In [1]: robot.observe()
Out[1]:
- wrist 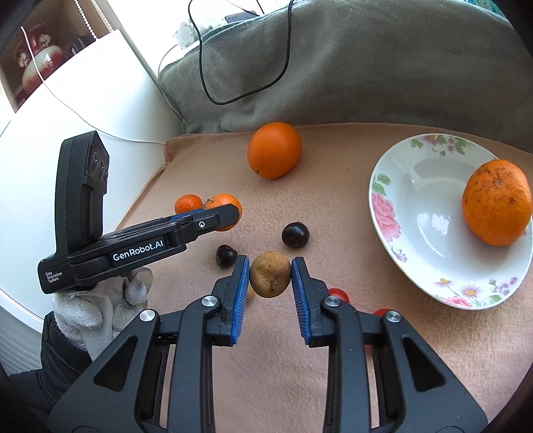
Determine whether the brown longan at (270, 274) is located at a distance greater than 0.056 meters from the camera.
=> yep
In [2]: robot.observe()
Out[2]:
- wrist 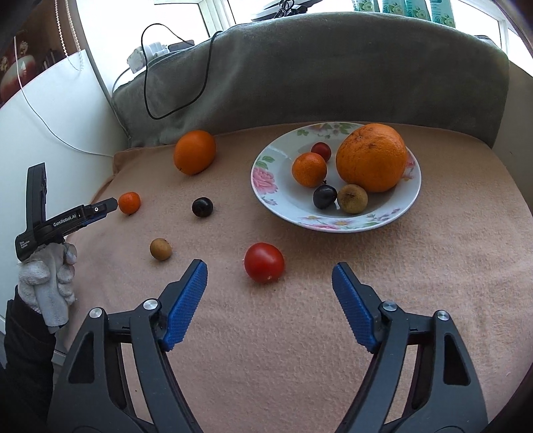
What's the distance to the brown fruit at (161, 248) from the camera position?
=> 0.195 meters
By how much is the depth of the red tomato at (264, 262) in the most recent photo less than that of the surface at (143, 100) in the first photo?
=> 0.206 meters
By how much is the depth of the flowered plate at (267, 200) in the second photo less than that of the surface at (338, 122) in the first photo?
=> 0.067 meters
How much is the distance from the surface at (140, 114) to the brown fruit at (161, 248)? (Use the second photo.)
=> 0.371 meters
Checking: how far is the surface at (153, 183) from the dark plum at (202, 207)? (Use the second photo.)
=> 0.176 meters
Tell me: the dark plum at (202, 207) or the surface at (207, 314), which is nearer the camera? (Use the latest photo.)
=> the surface at (207, 314)
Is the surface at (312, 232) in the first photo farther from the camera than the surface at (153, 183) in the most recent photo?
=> nope
